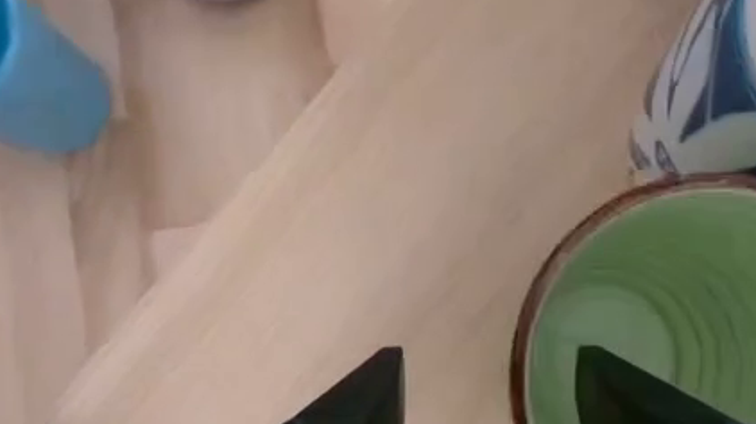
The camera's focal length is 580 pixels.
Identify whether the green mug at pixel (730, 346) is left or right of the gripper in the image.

right

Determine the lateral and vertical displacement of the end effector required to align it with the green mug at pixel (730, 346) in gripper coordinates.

right: 3.1 inches, then down: 1.2 inches

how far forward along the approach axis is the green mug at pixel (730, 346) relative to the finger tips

about 2.6 inches

